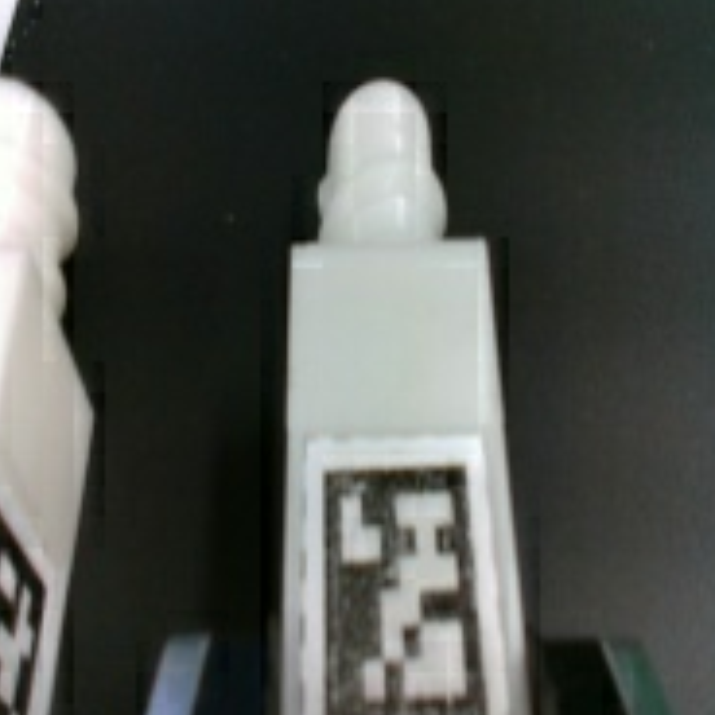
| more distant: the spot at pixel [204, 526] or the spot at pixel [604, 184] | The spot at pixel [604, 184]. |
| range to the spot at pixel [169, 328] | 125 mm. |
| lens-to-spot at pixel [549, 569] distance | 111 mm. |
| straight-line distance the spot at pixel [204, 526] to the spot at pixel [83, 21] | 84 mm. |
| distance from camera to the spot at pixel [643, 522] | 114 mm. |
